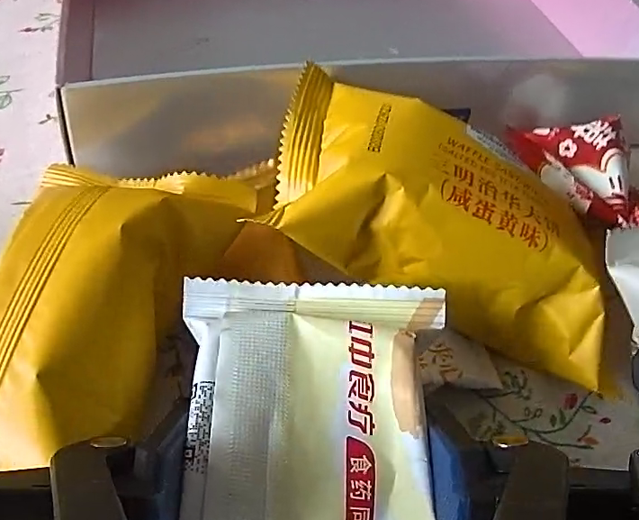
Does the cream-and-white snack packet located at [312, 438] sit beyond the 0.27 metres mark from the camera? Answer: no
Give me the depth of the surface at [277, 515]. Use m. A rough figure will do. Answer: 0.12 metres
I need to know: is the large orange-yellow packet located at [60, 323] nearer the camera than the surface at [634, 40] is? Answer: yes
depth of the surface at [19, 349]
Use m. A rough figure will do. Answer: 0.14 metres
I want to know how far the cream-and-white snack packet located at [312, 438] is from the large orange-yellow packet located at [60, 323]. Use m. A rough figure will do. Answer: 0.06 metres
Is the surface at [291, 381] nearer than 0.07 metres to the camera or not? Answer: no
What's the depth of the surface at [187, 193] in this frame? Use m. A rough figure will do. Answer: 0.18 metres
Estimate the true distance between the surface at [460, 113] and the surface at [19, 349]. Use m. A rough figure will do. Answer: 0.17 metres
